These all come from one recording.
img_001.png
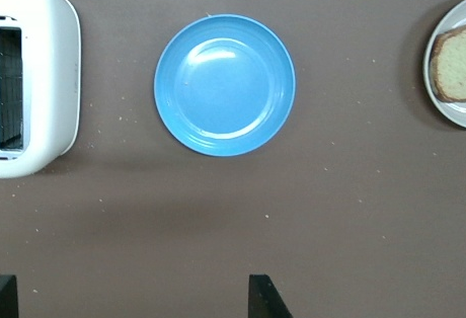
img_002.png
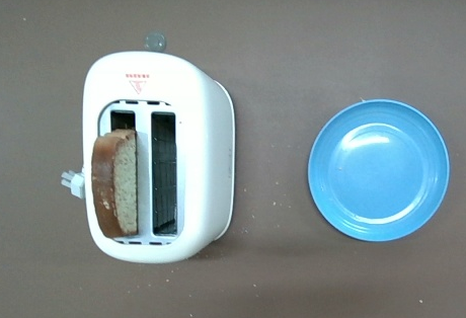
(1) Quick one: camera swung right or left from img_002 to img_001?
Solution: right
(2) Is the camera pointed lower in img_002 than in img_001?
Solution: no
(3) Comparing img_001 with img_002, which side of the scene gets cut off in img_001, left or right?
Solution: left
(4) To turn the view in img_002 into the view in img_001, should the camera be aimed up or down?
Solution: down
